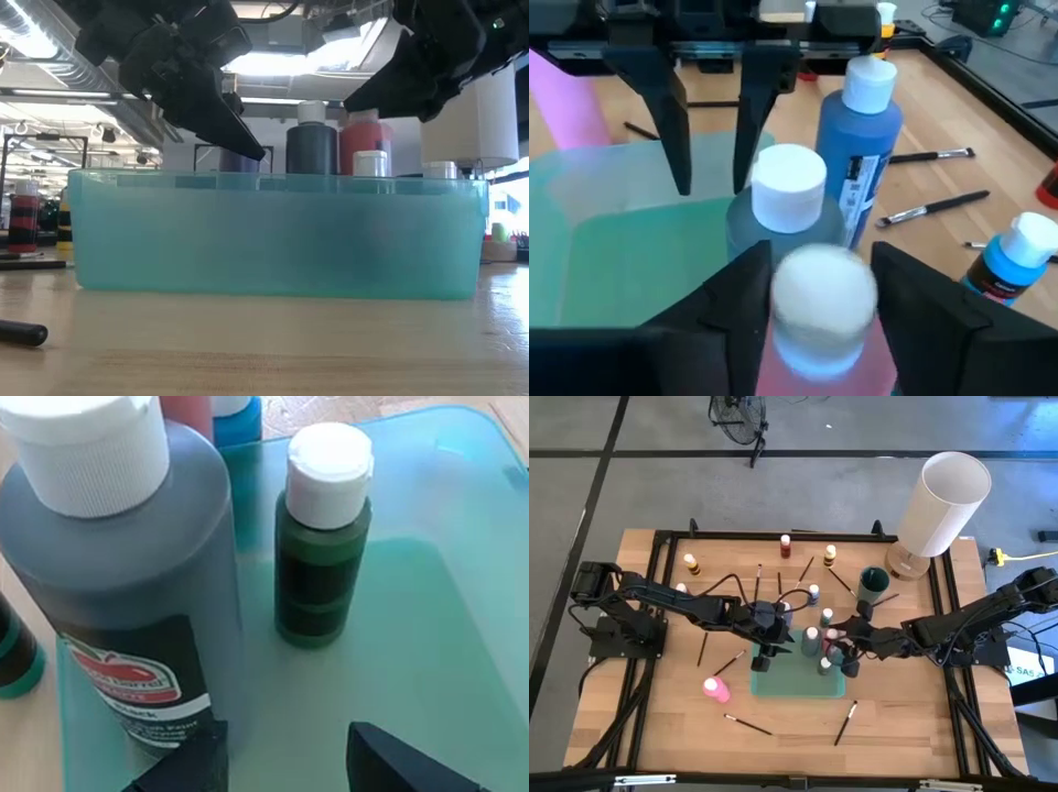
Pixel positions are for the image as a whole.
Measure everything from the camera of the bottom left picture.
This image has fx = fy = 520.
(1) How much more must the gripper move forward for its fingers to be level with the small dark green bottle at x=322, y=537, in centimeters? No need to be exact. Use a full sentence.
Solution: Depth-wise, along the approach, the small dark green bottle at x=322, y=537 lies in front of the fingers by 8 cm.
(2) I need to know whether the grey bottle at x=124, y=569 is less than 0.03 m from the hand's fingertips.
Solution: no
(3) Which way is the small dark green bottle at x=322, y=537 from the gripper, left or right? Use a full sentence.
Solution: To grasp the small dark green bottle at x=322, y=537, the jaws have to slide right.
